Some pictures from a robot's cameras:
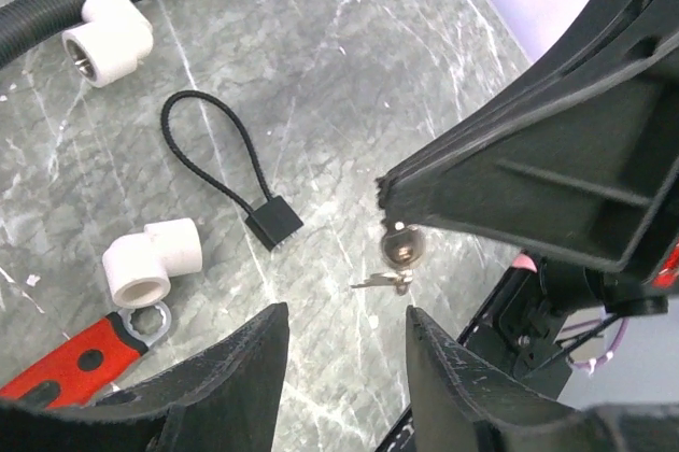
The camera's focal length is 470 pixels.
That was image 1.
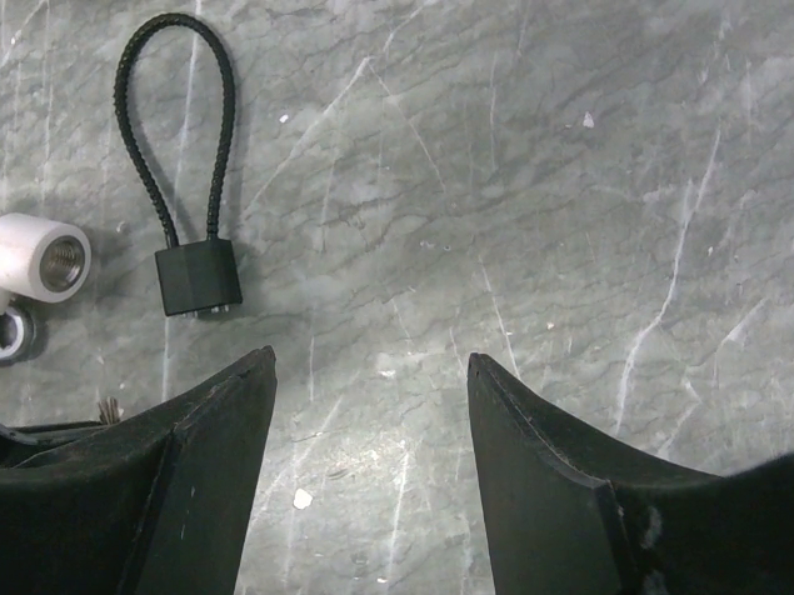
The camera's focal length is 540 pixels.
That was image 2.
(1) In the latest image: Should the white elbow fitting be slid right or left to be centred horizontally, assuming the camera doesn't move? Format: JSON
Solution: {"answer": "right"}
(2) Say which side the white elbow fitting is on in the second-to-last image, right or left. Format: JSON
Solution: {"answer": "left"}
